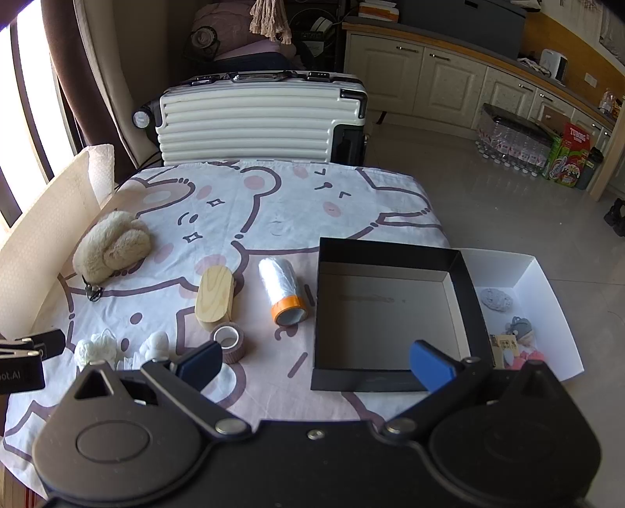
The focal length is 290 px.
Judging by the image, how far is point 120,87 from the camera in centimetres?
44.0

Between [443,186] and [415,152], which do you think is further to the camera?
[415,152]

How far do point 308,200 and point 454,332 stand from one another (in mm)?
350

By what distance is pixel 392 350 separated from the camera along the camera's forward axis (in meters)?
0.346

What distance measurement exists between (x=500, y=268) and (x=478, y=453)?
69.3 cm

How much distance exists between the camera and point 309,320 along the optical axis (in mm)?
371

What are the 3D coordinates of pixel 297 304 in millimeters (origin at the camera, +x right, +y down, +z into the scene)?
(-25, 39, 338)

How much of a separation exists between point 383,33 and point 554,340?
134.6 cm

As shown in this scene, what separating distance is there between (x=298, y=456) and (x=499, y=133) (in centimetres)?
149.9

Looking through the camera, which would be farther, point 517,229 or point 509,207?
point 509,207

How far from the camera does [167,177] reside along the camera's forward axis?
1.938ft

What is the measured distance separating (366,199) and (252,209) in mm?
223

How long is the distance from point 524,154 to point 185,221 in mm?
1498

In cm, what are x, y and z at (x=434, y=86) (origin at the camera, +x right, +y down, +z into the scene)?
(57.7, -92.0, 115.8)

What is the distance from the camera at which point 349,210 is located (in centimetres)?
53.0

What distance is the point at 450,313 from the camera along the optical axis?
0.386 meters

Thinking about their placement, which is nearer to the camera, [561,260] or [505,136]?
[561,260]

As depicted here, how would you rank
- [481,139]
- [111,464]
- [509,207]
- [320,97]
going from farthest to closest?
[481,139] → [509,207] → [320,97] → [111,464]

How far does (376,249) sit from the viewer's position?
0.384m

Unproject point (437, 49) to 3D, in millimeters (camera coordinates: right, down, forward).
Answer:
(566, -1054, 1003)

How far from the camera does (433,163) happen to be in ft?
3.590

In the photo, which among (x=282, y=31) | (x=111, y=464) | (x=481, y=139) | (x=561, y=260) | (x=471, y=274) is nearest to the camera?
(x=111, y=464)

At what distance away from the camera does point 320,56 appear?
1.006m
